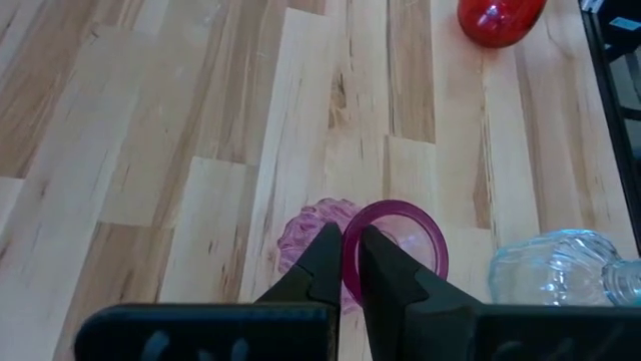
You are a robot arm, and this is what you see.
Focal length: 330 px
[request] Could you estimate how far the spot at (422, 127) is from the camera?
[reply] I'd estimate 26.0 cm.
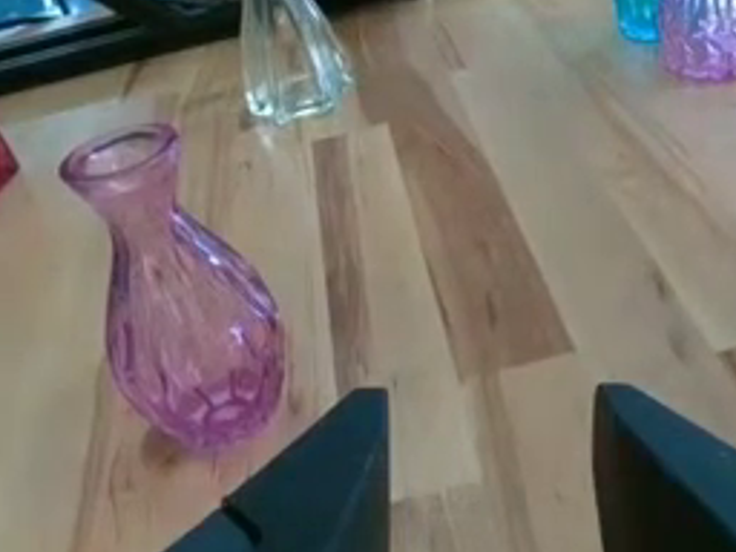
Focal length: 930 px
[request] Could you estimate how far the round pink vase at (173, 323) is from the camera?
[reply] I'd estimate 30.7 cm.
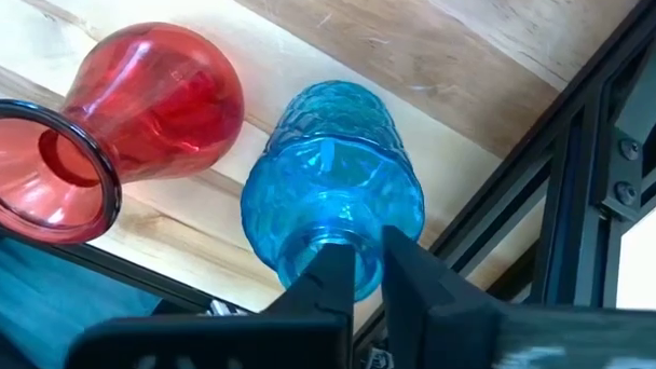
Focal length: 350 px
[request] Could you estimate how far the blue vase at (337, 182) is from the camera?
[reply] I'd estimate 10.8 cm.
